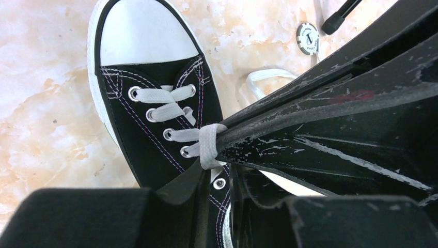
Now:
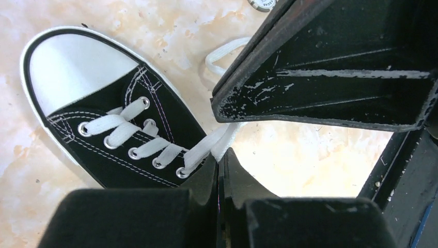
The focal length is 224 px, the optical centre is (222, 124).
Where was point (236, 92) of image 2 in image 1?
moved
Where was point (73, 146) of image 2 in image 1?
[114, 104]
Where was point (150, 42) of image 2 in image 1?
[206, 36]
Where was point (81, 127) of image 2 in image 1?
[132, 89]
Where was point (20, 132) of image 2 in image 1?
[58, 67]
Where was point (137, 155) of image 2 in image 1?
[171, 137]
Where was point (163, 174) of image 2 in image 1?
[184, 163]
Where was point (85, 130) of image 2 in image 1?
[135, 94]
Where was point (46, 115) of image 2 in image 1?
[103, 64]
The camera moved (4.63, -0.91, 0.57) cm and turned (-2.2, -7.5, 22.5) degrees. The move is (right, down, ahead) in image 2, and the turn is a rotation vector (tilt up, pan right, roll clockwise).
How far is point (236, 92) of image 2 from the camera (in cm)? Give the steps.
Same point in image 1: it moved, so can't triangulate
Estimated depth ≈ 9.4 cm
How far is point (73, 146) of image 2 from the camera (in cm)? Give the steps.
Same point in image 1: (114, 104)
Lens distortion: small
Without the rotation = (114, 104) rotated by (2.2, 7.5, -22.5) degrees = (146, 132)
Disparity in x = 146 - 73 = 73 px
Pixels from centre = 146 - 222 = -76 px
Depth = (focal length · move right - pixels from centre · move ahead) / disparity = (224 · 4.63 - (-76) · 0.57) / 73 = (1037.12 - (-43.32)) / 73 = 1080.44 / 73 = 14.8 cm
